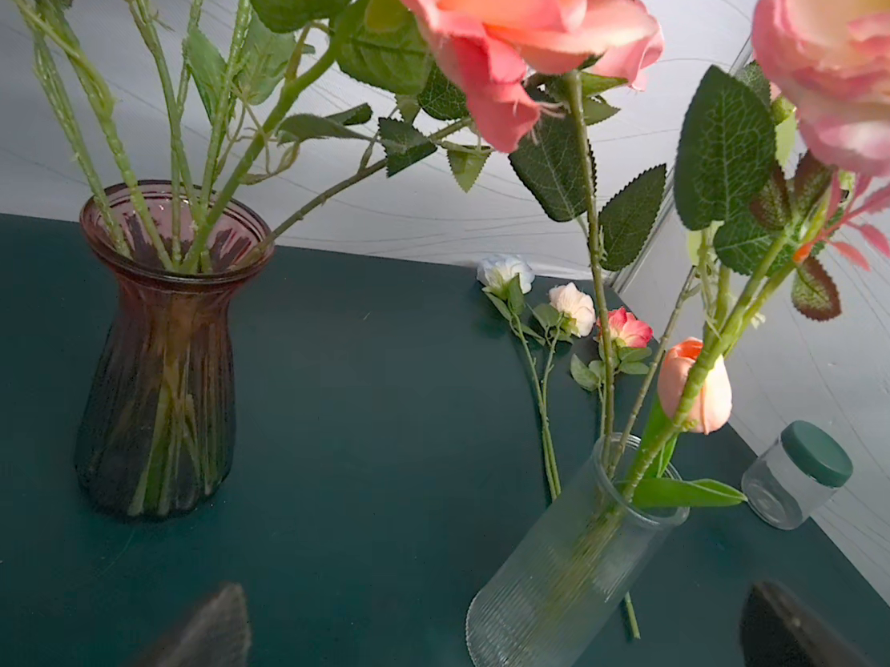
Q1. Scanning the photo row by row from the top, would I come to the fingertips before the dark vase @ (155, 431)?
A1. No.

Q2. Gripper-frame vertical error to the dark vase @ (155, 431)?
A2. For the arm to point straight at the dark vase @ (155, 431), its up/down shift in the tool frame is 13.9 cm down.

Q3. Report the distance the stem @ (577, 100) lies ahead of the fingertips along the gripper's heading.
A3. Close to 20.3 cm.

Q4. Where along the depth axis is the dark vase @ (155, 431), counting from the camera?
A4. 35.8 cm, roughly.

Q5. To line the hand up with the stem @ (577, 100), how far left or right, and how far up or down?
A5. About 3.9 cm to the right and 5.8 cm up.

